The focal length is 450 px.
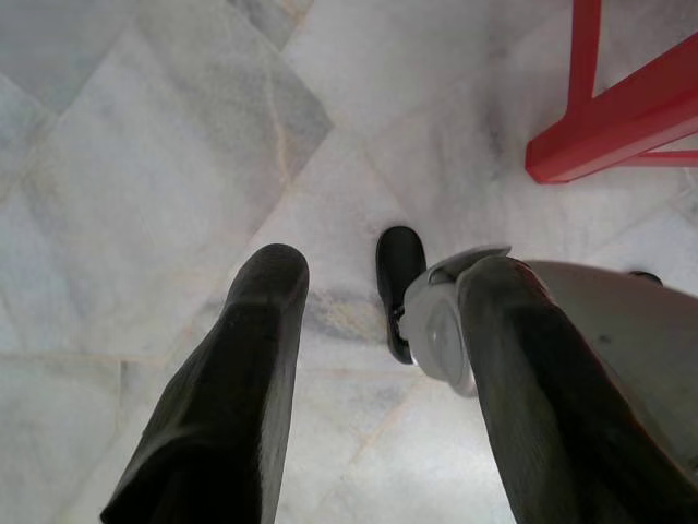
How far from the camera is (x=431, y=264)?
0.650 meters

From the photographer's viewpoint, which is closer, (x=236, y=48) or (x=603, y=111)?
(x=603, y=111)

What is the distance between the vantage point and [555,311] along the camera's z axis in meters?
0.078

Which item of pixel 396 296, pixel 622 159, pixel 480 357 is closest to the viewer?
pixel 480 357

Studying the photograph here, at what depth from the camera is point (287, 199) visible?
648 millimetres

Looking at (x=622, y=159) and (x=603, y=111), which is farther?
(x=622, y=159)

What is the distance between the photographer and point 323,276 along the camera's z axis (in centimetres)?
65.4

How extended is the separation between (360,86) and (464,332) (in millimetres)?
595

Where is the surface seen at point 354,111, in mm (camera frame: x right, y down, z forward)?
(4, -216, 638)

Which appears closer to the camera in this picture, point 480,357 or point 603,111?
point 480,357

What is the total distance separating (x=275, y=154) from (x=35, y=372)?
49.6cm

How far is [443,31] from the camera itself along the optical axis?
63.0cm

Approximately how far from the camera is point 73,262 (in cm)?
66.4

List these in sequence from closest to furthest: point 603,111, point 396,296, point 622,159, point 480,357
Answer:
point 480,357, point 603,111, point 622,159, point 396,296

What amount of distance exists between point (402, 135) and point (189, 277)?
37.6 centimetres

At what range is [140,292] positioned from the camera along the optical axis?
0.664 meters

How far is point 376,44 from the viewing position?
63.3 centimetres

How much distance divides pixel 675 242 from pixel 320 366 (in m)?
0.554

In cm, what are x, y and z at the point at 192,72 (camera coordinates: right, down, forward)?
(-23.1, -27.5, 64.0)

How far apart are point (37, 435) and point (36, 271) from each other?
254mm

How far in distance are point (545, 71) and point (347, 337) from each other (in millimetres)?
478

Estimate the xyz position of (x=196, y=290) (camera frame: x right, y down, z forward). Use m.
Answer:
(-0.231, 0.042, 0.661)

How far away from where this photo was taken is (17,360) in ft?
2.220
